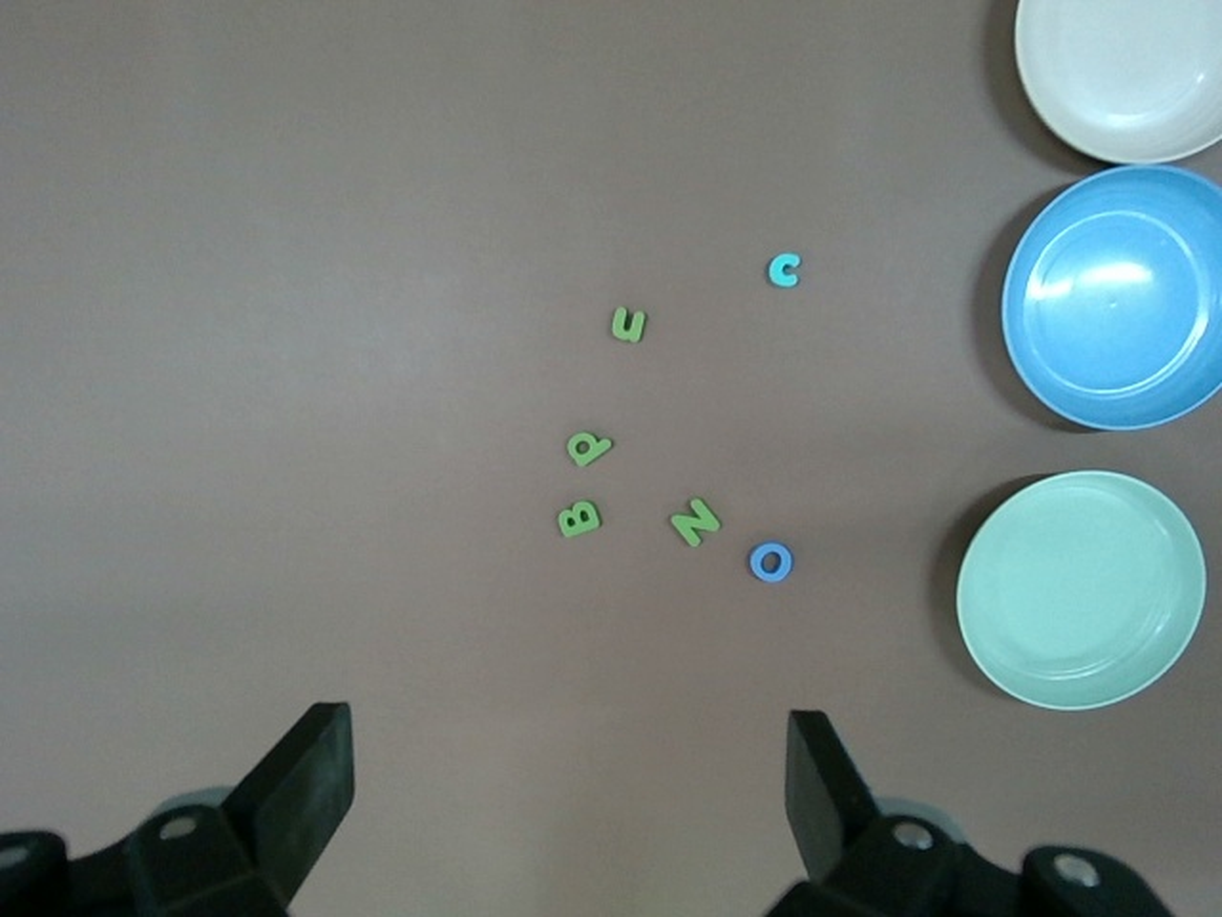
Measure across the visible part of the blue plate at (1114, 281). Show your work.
True size ~ 19.6 cm
Edges: (1112, 169), (1112, 428)
Size in the image = 428 - 169 = 259 px
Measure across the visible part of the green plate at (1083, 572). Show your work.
True size ~ 19.6 cm
Edges: (1082, 472), (1082, 707)
Size in the image = 707 - 472 = 235 px
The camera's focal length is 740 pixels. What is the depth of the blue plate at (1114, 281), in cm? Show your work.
Distance = focal length * true size / size in the image = 740 * 19.6 / 259 = 56.0 cm
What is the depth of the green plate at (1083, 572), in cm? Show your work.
Distance = focal length * true size / size in the image = 740 * 19.6 / 235 = 61.7 cm
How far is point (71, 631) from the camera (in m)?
0.633
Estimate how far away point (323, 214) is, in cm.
58.5
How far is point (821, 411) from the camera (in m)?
0.599
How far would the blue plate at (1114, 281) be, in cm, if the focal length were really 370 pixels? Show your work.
Distance = focal length * true size / size in the image = 370 * 19.6 / 259 = 28.0 cm
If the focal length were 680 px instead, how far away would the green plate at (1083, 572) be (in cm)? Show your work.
Distance = focal length * true size / size in the image = 680 * 19.6 / 235 = 56.7 cm
